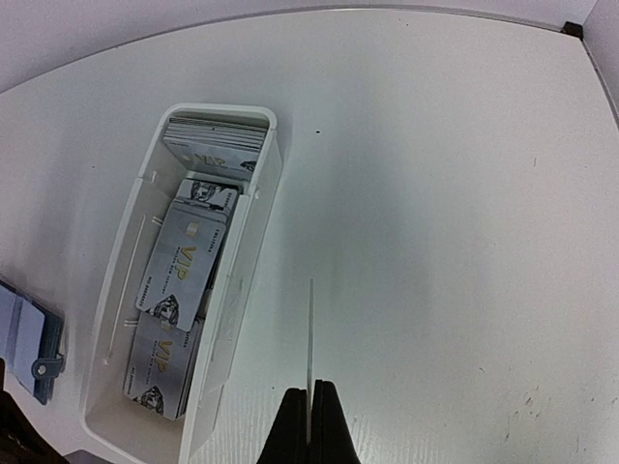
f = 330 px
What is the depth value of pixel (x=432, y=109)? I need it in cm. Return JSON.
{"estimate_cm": 28}
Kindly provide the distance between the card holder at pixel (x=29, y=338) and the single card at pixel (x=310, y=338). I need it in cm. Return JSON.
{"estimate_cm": 30}
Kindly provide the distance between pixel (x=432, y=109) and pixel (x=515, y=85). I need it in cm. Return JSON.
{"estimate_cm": 11}
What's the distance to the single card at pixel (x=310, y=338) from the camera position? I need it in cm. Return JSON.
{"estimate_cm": 24}
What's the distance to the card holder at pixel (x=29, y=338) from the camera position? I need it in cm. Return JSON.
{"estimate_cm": 26}
